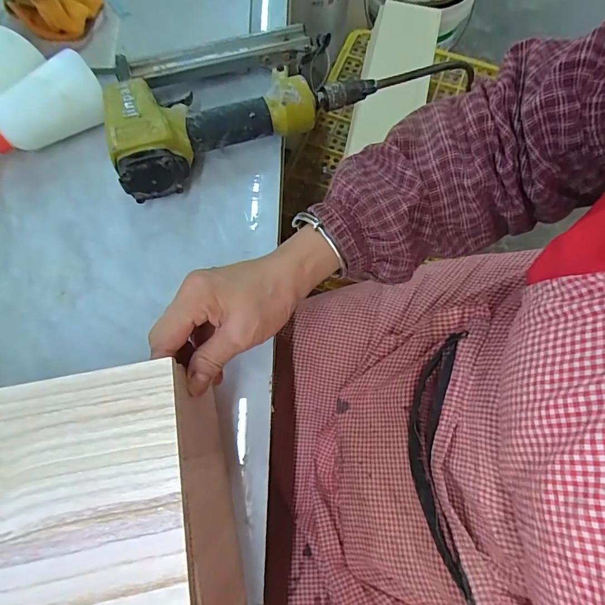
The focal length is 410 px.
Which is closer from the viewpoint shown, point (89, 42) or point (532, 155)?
point (532, 155)

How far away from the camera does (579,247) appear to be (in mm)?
207

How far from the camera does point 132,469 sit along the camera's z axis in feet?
0.71

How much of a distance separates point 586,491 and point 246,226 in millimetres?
320

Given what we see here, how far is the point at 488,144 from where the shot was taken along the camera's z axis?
26.8 cm

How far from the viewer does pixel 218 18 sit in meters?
0.47

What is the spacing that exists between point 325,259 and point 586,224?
0.15m

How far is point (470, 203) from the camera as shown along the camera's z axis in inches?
10.88

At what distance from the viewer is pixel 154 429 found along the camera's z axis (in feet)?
0.73

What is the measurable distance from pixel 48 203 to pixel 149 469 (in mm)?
314

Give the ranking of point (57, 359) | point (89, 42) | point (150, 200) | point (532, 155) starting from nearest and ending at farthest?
point (532, 155) < point (57, 359) < point (150, 200) < point (89, 42)

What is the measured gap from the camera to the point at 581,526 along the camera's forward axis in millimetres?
164

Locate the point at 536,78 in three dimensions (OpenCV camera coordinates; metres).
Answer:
(0.140, -0.134, 0.243)

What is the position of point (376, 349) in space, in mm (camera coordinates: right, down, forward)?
(77, 48, 423)

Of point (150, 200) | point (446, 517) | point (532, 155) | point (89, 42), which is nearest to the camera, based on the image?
point (532, 155)

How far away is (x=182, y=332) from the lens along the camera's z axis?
259 millimetres

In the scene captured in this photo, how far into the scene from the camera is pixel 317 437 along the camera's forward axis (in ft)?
1.48

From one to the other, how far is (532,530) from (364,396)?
8.67 inches

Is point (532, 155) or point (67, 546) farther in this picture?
point (532, 155)

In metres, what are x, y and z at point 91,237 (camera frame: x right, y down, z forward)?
(-0.201, -0.062, 0.388)

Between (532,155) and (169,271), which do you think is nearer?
(532,155)
